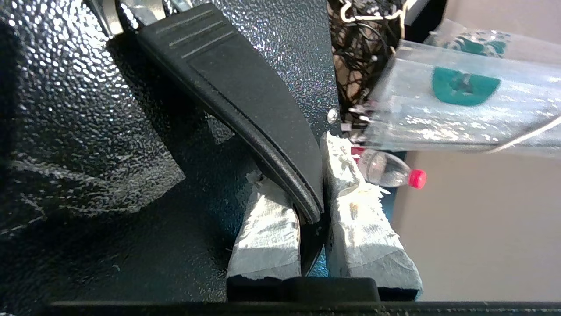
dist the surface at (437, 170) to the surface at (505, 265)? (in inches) roughly 8.2 in
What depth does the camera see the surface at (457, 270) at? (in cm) I'd say 53.9 cm.
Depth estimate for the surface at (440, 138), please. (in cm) The depth is 44.8 cm.
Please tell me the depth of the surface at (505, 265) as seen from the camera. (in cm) Looks like 49.2 cm.
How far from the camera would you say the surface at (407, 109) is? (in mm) The surface at (407, 109) sits about 449 mm away.
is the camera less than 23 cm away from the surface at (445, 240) Nope.
